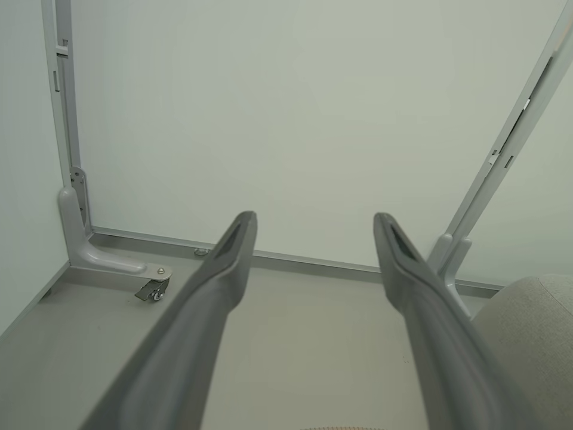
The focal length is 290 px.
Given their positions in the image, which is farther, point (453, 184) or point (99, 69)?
point (453, 184)

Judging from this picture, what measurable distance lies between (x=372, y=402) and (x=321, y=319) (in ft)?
0.677

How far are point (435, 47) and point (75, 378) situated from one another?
89.0cm

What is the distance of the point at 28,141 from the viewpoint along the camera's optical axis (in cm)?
43.6

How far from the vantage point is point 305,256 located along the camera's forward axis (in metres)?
0.800

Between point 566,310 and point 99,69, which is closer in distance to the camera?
point 566,310

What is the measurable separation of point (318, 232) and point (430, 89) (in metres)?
0.418

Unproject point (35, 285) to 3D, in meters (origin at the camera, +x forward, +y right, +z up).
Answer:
(0.518, -0.431, -0.121)

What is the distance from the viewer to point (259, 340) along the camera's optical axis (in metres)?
0.641

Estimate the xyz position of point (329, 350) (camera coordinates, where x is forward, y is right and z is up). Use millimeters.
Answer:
(653, 98, -303)

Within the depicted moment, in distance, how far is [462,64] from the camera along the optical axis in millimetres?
558

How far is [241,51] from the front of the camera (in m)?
0.534

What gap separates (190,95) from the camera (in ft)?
1.872

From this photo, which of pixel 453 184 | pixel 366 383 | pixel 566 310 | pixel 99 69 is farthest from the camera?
pixel 453 184

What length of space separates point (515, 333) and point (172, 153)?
75.2cm

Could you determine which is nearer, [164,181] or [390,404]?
[390,404]

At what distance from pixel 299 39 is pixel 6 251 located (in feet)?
1.915

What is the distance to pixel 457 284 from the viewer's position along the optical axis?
34.16 inches

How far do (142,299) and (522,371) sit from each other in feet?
2.369

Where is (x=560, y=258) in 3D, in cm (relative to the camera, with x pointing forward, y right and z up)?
(83.9, 85.7, -13.9)

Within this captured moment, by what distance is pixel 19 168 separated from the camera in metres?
0.431

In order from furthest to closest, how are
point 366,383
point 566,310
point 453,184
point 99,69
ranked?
point 453,184 > point 366,383 > point 99,69 > point 566,310

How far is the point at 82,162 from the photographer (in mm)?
632
